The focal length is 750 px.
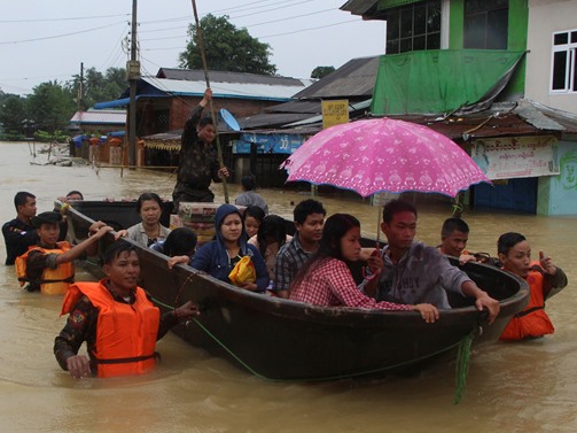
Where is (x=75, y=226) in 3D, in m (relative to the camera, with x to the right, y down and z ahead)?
(-2.38, 0.12, 8.25)

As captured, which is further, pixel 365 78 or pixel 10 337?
pixel 365 78

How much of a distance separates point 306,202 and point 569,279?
521 centimetres

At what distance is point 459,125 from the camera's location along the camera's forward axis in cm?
1541

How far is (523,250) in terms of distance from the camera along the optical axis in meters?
5.59

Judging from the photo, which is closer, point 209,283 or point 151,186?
point 209,283

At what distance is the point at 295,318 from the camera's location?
14.2 ft

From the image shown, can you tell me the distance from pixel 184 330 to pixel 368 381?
1.77 m

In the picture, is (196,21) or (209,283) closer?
(209,283)

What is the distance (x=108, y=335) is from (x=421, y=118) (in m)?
13.1

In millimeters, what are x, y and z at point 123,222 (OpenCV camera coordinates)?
(-2148, 74, 9638)

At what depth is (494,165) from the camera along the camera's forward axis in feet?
49.7

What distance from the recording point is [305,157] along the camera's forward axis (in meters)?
4.77

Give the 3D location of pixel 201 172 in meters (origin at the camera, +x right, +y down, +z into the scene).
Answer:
(-0.90, -0.45, 7.68)

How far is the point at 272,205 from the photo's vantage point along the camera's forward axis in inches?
721

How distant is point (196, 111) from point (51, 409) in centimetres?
363

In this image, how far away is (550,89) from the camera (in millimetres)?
16269

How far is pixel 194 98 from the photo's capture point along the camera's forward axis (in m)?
31.1

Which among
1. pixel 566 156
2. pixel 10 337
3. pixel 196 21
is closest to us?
pixel 10 337

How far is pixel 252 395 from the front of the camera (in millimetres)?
4816

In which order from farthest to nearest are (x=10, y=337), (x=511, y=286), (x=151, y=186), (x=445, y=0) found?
(x=151, y=186), (x=445, y=0), (x=10, y=337), (x=511, y=286)

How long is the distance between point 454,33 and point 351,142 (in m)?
15.0

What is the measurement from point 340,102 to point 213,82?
22.4m
